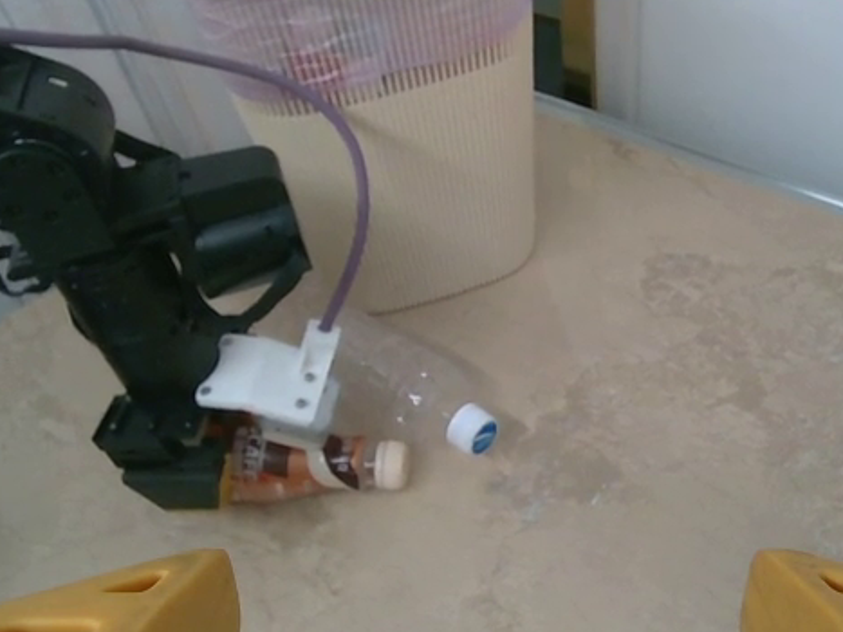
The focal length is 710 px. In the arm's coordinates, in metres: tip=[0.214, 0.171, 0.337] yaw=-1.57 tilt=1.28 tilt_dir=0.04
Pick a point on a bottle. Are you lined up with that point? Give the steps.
Bottle: pixel (266, 470)
Going straight down, the gripper lands: below the picture
Error right in the picture ≈ -0.178 m
Error up in the picture ≈ 0.223 m
Picture right, in the arm's axes = (cos(yaw), sin(yaw)) = (cos(-1.57), sin(-1.57)) = (0.001, -1.000)
Picture up, in the arm's axes = (-sin(yaw), cos(yaw)) = (1.000, 0.001)
Move = error right * picture right + error up * picture up = -0.178 * (0.001, -1.000) + 0.223 * (1.000, 0.001) = (0.223, 0.178) m
New position = tip + move = (0.214, 0.171) + (0.223, 0.178) = (0.437, 0.349) m
Distance to move = sqrt(0.223^2 + 0.178^2) = 0.285 m
Lined up (within 0.02 m)? 0.285 >= 0.02, so no
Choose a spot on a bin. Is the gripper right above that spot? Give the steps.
Bin: pixel (403, 18)
Going straight down, the gripper lands: below the picture
Error right in the picture ≈ -0.065 m
Error up in the picture ≈ 0.402 m
Picture right, in the arm's axes = (cos(yaw), sin(yaw)) = (cos(-1.57), sin(-1.57)) = (0.001, -1.000)
Picture up, in the arm's axes = (-sin(yaw), cos(yaw)) = (1.000, 0.001)
Move = error right * picture right + error up * picture up = -0.065 * (0.001, -1.000) + 0.402 * (1.000, 0.001) = (0.402, 0.065) m
New position = tip + move = (0.214, 0.171) + (0.402, 0.065) = (0.616, 0.236) m
Distance to move = sqrt(0.402^2 + 0.065^2) = 0.407 m
Lined up (within 0.02 m)? 0.407 >= 0.02, so no
